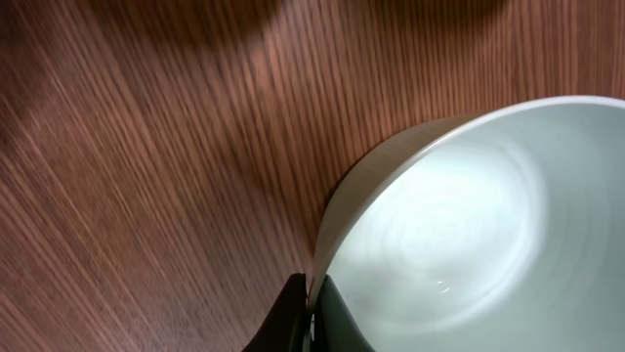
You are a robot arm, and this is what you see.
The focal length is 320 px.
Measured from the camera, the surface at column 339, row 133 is 0.111 m away.
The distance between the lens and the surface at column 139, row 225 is 0.109 m.
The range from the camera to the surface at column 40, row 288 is 0.110 m.
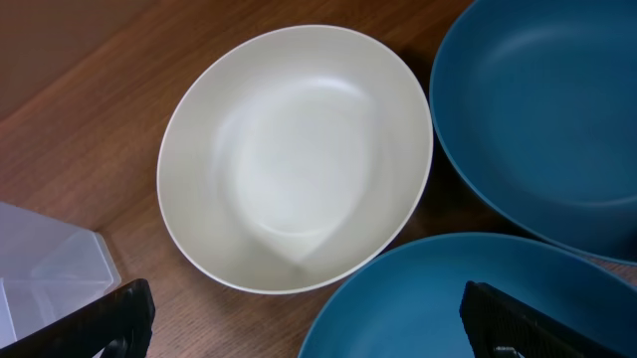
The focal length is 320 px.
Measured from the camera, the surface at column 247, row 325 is 0.239 m away.
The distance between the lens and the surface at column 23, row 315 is 0.175 m.
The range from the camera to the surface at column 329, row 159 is 0.265 m.
